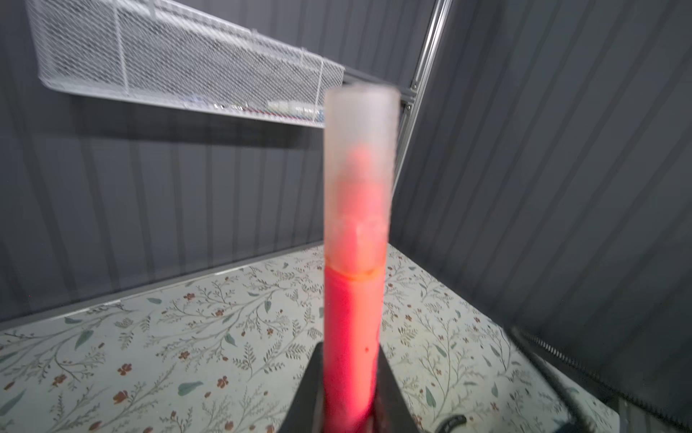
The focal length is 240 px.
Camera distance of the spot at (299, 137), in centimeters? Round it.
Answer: roughly 59 centimeters
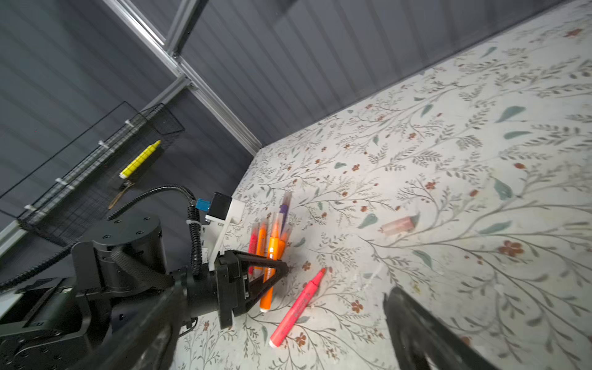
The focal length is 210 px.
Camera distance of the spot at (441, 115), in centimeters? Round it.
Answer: roughly 35 centimeters
